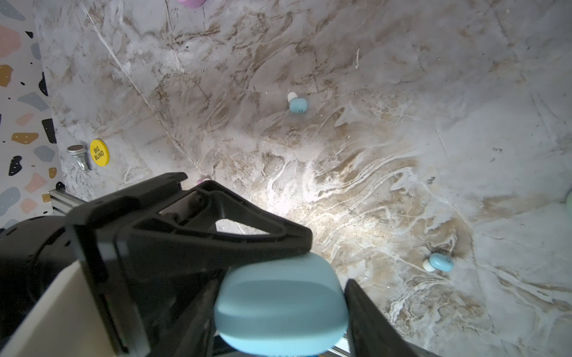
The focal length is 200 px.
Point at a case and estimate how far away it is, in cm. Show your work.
Pixel: (281, 305)
Edge pixels: (214, 322), (344, 297)
Apparent size = √((344 − 214)² + (322 − 297)²) = 132 px
Physical size ≈ 5.5 cm
Distance = focal length × physical size ÷ apparent size = 200 × 5.5 ÷ 132 = 8.3 cm
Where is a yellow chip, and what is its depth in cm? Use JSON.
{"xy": [99, 153], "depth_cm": 40.2}
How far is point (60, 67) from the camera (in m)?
0.394
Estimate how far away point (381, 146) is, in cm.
22.4
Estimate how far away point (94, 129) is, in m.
0.399
